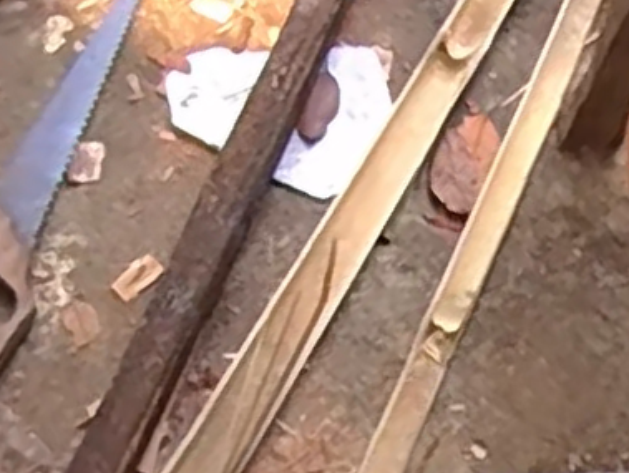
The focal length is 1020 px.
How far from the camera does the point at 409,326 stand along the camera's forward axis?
89.3 cm

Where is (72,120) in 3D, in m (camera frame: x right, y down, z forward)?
(-0.229, -0.110, 0.957)

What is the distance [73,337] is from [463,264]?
1.119 feet

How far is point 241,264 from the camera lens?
90.9cm

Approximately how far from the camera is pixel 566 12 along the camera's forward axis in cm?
102.4

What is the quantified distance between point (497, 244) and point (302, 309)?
0.619 feet

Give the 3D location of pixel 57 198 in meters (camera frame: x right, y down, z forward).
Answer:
(-0.233, -0.035, 0.922)

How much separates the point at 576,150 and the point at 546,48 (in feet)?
0.362

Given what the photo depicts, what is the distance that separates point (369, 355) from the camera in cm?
87.5

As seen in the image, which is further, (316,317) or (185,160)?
(185,160)

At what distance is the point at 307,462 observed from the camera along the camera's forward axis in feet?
2.731

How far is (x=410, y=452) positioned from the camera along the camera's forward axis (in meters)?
0.835

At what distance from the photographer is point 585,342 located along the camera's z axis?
0.893 metres

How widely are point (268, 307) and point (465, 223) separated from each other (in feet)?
0.648

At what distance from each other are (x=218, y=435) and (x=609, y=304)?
359mm

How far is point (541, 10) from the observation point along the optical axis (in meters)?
1.046

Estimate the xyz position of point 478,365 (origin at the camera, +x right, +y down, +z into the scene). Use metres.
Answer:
(0.138, 0.108, 0.871)

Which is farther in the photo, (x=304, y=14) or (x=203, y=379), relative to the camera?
(x=304, y=14)

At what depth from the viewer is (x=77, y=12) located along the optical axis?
102.8 cm

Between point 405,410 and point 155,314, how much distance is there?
8.60 inches
